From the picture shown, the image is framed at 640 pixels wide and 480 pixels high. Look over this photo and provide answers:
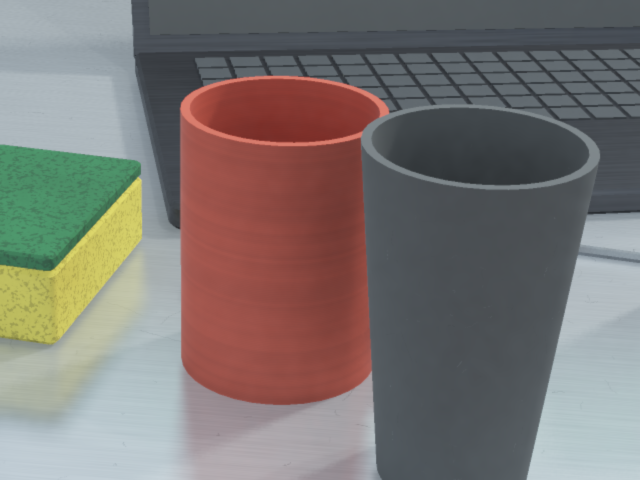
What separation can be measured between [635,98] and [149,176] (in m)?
0.26

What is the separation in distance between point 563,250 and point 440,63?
0.41m

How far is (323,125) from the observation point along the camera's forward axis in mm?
527

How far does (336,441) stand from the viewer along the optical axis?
48.2 cm

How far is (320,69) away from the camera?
796 mm

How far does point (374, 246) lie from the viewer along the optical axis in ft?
1.40

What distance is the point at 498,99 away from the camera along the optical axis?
761mm

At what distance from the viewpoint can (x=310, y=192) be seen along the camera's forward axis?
1.543 feet

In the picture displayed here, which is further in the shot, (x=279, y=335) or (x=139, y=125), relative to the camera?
(x=139, y=125)

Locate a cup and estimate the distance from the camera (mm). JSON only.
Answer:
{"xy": [468, 281], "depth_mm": 408}

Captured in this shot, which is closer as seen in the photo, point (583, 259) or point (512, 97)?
point (583, 259)

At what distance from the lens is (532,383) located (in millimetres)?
434

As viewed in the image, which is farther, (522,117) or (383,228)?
(522,117)

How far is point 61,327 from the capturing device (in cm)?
53.4

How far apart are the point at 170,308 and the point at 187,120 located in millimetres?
106

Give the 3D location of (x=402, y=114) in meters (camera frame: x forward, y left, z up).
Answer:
(0.445, -0.025, 0.038)

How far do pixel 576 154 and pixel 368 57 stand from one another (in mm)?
394

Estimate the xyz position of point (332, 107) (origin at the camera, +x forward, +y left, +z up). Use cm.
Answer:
(52.3, -0.4, 4.7)
